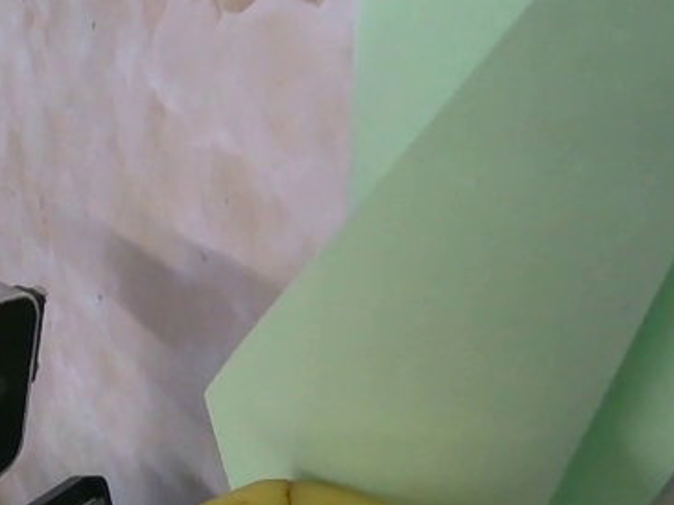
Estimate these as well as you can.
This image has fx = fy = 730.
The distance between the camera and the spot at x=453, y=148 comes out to 0.087 m.
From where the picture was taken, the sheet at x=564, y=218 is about 0.082 m away.
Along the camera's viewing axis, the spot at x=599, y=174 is 0.080 m out.
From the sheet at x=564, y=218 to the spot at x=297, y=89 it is 0.069 m.
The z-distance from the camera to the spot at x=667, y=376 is 0.088 m.
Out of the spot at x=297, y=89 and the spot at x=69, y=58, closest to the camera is the spot at x=297, y=89.
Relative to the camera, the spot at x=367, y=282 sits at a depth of 0.091 m.
